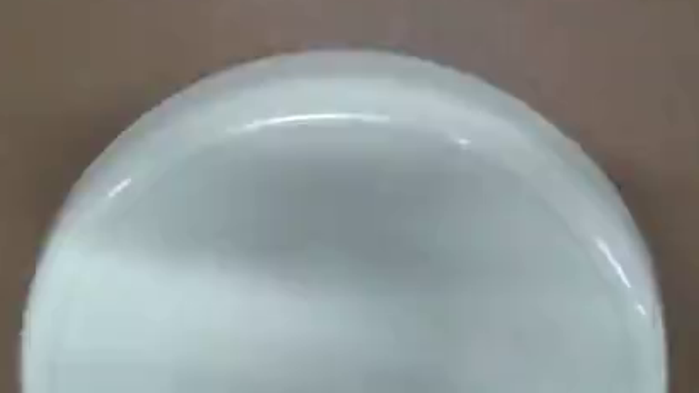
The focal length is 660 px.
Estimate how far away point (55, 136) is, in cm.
17.8
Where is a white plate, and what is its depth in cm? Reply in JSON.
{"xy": [340, 290], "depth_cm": 15.9}
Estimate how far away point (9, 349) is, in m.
0.196
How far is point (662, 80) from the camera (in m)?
0.169
